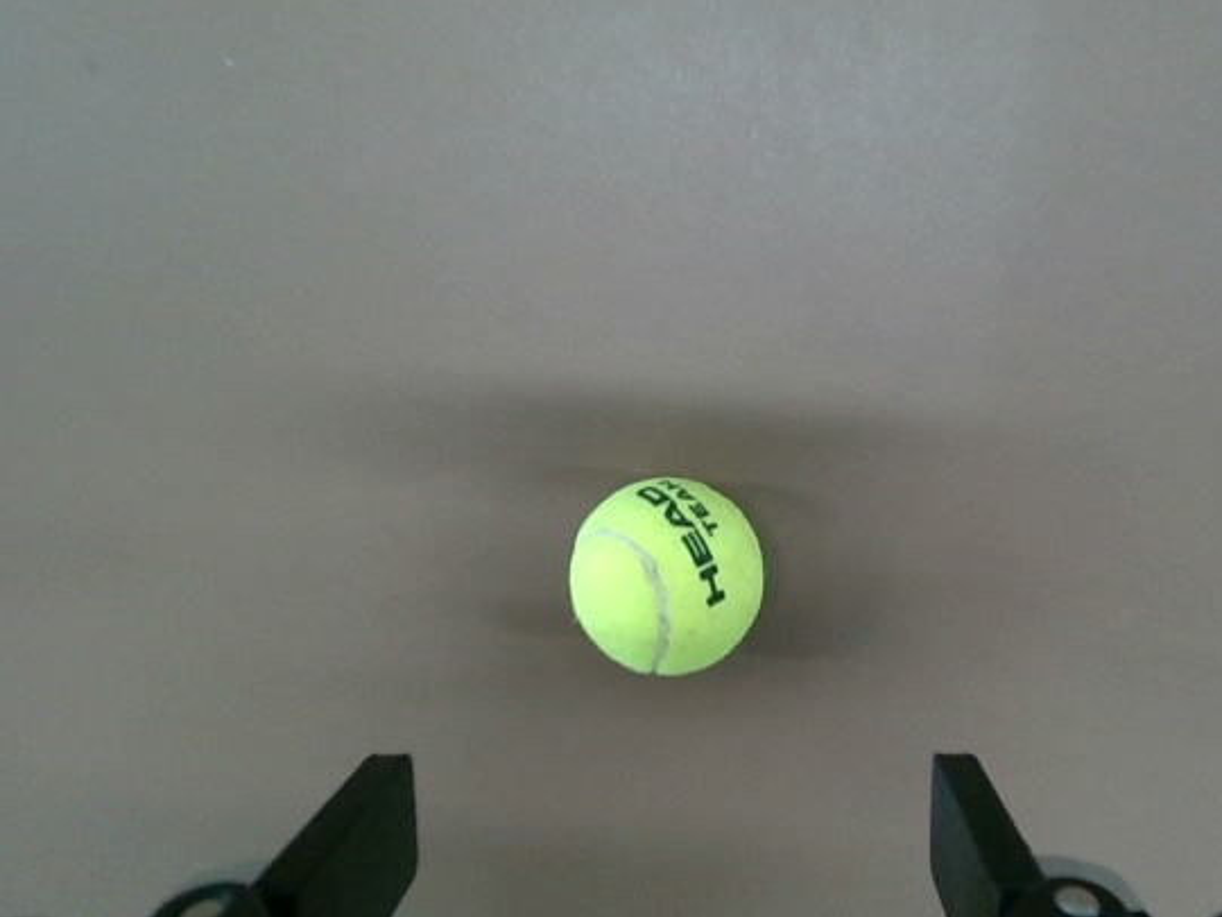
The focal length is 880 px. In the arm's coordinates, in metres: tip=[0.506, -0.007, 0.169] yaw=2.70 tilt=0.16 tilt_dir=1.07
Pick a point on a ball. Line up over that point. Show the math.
Ball: at (666, 573)
Spot straight below the gripper: (701, 539)
Offset right in the image ≈ -0.011 m
Offset up in the image ≈ -0.009 m
Image right, in the arm's axes = (cos(yaw), sin(yaw)) = (cos(2.70), sin(2.70)) = (-0.904, 0.427)
Image up, in the arm's axes = (-sin(yaw), cos(yaw)) = (-0.427, -0.904)
Move = offset right × image right + offset up × image up = -0.011 × (-0.904, 0.427) + (-0.009) × (-0.427, -0.904) = (0.014, 0.003) m
Target = tip + move = (0.506, -0.007) + (0.014, 0.003) = (0.520, -0.004) m
Distance to move = √(0.014² + 0.003²) = 0.014 m
Lined up to begin with (within 0.02 m)? 0.014 < 0.02, so yes
